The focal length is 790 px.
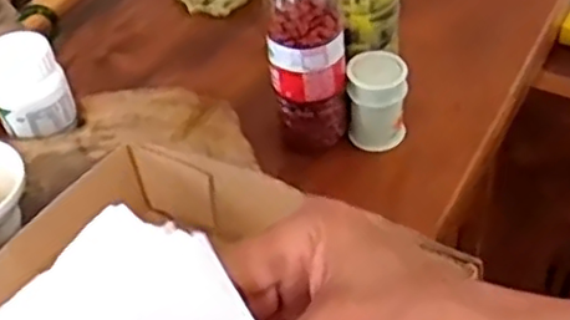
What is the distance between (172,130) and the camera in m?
0.679

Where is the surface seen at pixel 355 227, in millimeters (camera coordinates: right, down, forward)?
(30, 29, 339)

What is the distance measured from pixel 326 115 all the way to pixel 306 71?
0.195 feet

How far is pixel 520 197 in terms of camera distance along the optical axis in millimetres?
950

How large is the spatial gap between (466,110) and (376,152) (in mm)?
109

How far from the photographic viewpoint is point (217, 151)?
651 mm

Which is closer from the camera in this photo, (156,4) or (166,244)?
(166,244)

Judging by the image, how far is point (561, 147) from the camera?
87.6cm

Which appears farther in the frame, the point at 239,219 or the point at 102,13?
the point at 102,13

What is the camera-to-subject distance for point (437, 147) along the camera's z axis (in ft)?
2.387

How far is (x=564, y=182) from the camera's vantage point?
35.43 inches

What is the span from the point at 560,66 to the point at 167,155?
0.527 metres

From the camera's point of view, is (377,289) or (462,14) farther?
(462,14)

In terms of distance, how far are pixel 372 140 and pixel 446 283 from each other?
0.373m

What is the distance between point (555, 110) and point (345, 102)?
311mm

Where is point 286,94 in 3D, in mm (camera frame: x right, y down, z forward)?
(2, -55, 664)

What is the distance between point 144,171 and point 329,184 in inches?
7.39

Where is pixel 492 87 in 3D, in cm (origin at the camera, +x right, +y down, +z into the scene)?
(20.3, -7.1, 75.9)

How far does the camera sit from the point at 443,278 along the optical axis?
1.078 feet

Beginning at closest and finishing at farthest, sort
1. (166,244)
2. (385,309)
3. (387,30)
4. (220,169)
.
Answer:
(166,244)
(385,309)
(220,169)
(387,30)

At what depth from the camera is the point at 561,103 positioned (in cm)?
85.9

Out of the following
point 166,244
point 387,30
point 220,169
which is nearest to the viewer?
point 166,244

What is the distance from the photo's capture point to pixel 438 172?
2.360ft
